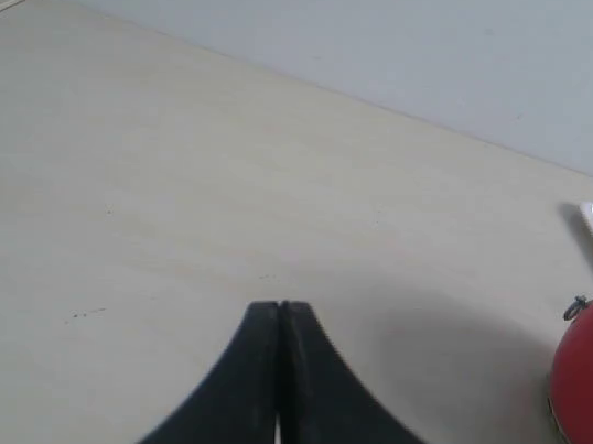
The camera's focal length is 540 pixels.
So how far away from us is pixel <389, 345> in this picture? About 37 cm.
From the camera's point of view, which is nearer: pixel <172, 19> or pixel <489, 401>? Pixel <489, 401>.
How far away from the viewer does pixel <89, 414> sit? About 27 cm.
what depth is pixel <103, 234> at About 37 cm.
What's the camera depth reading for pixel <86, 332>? About 31 cm.
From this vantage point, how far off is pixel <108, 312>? About 32 cm.
